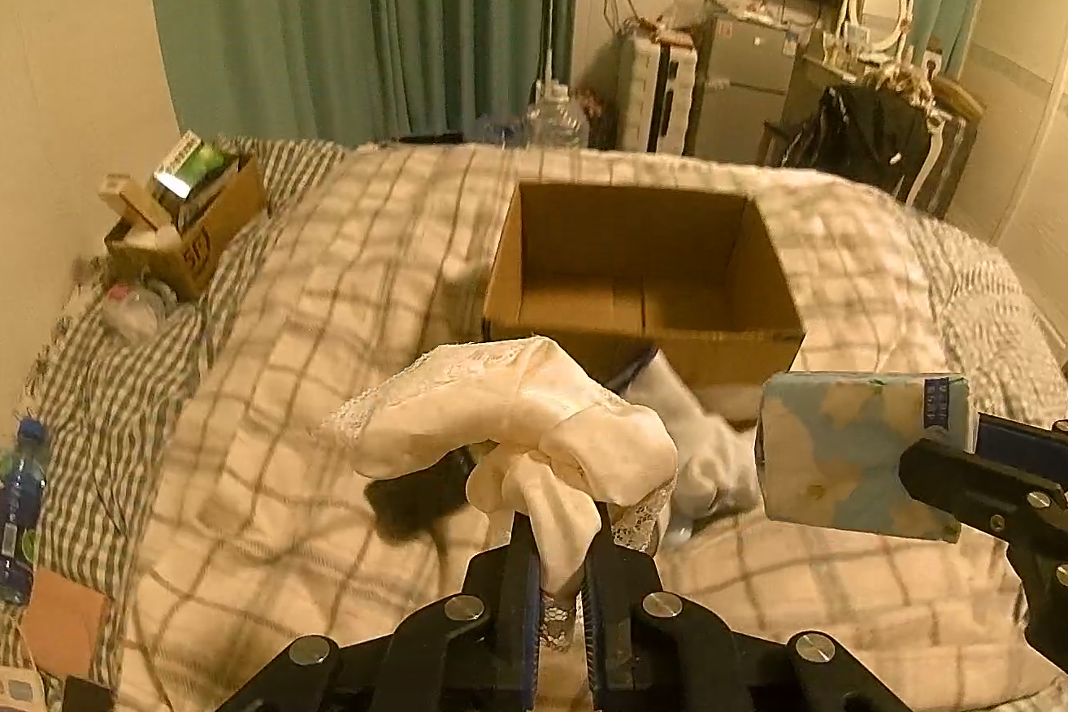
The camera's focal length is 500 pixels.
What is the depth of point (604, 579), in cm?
8.7
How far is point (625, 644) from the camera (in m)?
0.07
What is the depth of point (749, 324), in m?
0.41
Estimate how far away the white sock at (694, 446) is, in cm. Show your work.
Real size ≈ 9.5 cm
Endpoints: (671, 366), (714, 516)
Size in pixels = √((714 − 671)² + (516 − 366)²) = 156 px
Depth = focal length × real size / size in pixels = 500 × 9.5 / 156 = 30.4 cm
